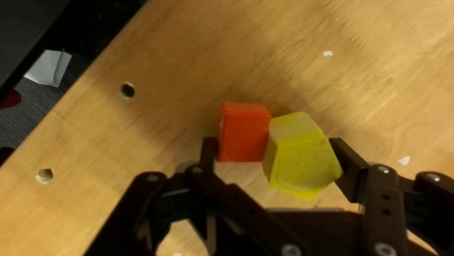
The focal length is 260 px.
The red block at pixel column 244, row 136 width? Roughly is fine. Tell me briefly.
Looks like 28mm.
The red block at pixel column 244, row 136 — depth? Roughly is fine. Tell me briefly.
I'd estimate 147mm.
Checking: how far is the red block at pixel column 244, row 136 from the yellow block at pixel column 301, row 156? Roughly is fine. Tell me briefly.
The distance is about 33mm.
